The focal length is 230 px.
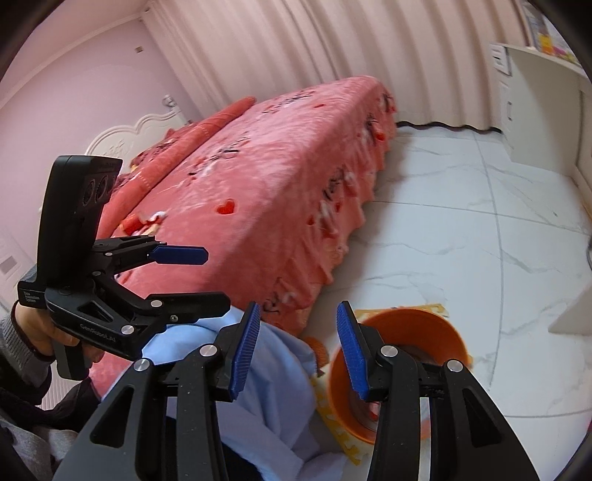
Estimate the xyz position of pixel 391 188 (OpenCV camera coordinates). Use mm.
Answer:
(485, -318, 1053)

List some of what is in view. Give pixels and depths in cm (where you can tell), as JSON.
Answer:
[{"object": "orange bucket", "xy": [417, 333]}, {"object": "pink curtains", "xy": [332, 56], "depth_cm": 114.7}, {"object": "pink-covered bed", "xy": [266, 192], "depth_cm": 47.7}]

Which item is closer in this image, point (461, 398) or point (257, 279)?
point (461, 398)

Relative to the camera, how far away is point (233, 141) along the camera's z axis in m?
0.868

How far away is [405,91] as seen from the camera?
1.192 meters

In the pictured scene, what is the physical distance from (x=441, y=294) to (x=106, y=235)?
1496 millimetres

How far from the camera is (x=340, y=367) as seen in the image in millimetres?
367

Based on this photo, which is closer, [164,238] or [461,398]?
[461,398]

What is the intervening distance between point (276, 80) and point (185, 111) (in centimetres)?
127.0

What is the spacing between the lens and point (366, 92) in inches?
32.92

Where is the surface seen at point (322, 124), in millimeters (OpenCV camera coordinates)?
(84, -394, 628)

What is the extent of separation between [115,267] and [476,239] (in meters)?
1.008

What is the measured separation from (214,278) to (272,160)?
316 millimetres

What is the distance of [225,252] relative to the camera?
16.04 inches

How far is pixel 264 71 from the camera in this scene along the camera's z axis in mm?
1520

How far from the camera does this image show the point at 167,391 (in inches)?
2.42

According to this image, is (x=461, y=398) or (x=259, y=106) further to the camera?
(x=259, y=106)

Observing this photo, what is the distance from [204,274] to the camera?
0.381m
